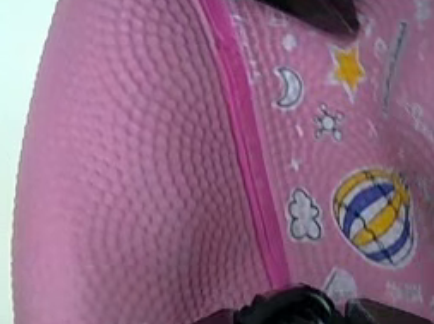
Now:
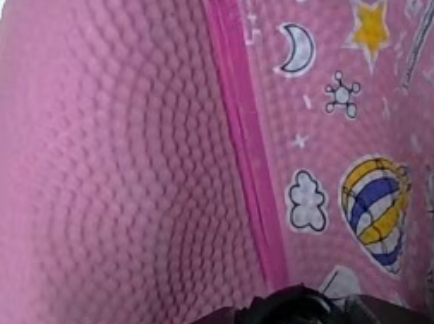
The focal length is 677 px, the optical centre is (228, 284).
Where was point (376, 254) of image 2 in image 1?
moved
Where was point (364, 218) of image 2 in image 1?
moved
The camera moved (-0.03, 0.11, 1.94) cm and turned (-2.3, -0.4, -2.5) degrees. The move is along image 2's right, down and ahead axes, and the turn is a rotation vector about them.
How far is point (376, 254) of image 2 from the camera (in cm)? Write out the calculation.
Same point in image 1: it moved, so can't triangulate
Depth by eye ≈ 10.5 cm
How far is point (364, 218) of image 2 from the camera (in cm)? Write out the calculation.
Same point in image 1: it moved, so can't triangulate
Depth by eye ≈ 10.5 cm
